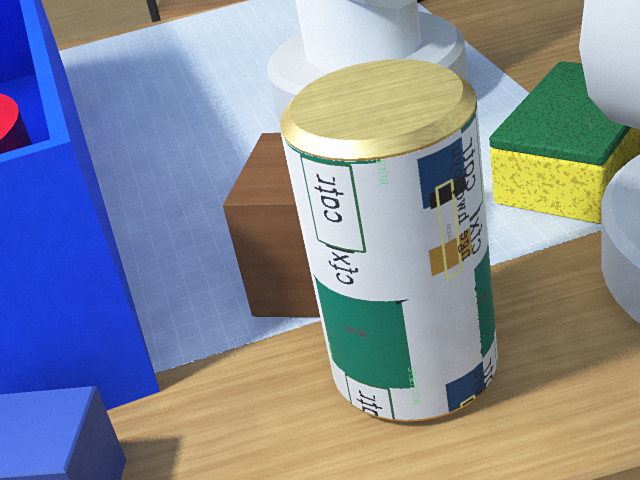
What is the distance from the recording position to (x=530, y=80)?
22.56 inches

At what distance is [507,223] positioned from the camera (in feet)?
1.489

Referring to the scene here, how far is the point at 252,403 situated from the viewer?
0.381 meters

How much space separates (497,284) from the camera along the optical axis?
1.370 ft

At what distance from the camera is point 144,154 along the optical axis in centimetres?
57.7

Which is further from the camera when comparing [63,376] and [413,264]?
[63,376]

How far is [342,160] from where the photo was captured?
29.3 cm

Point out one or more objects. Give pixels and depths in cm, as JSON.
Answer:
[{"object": "can", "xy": [396, 234], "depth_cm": 30.5}]

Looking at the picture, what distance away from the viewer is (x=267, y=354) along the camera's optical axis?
0.405 meters

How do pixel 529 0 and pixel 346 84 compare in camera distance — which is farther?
pixel 529 0

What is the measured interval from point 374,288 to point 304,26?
26.9 cm

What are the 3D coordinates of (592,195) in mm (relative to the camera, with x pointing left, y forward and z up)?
(-124, 432, 20)

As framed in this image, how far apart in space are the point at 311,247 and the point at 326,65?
241 millimetres

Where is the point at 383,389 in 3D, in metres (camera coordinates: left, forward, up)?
(-0.023, 0.347, -0.055)

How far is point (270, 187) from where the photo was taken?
1.306ft

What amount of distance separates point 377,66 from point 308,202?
5.8 centimetres

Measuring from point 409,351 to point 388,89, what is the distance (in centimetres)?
9.2

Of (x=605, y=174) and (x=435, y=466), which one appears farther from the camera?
(x=605, y=174)
